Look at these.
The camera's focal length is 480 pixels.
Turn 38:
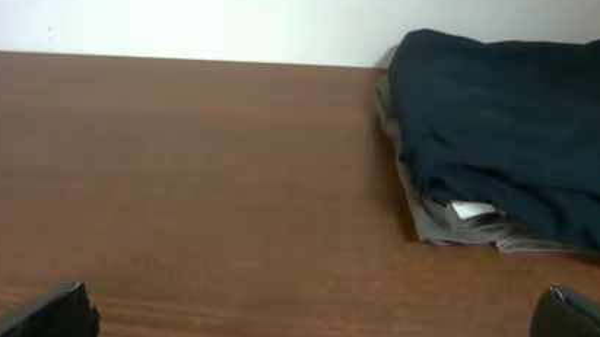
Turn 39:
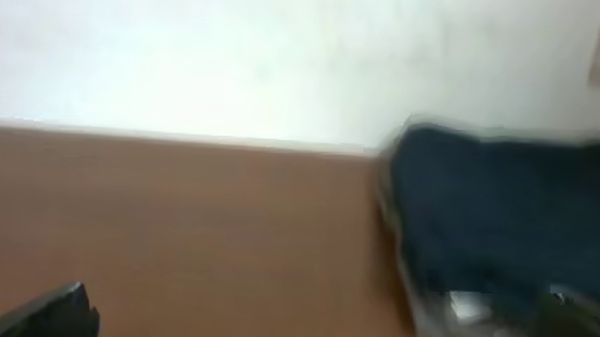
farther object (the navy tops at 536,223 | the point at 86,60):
point at 86,60
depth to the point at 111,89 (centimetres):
64
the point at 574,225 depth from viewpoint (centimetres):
41
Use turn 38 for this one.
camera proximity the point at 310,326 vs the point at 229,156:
point at 310,326
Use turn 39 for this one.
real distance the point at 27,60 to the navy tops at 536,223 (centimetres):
64
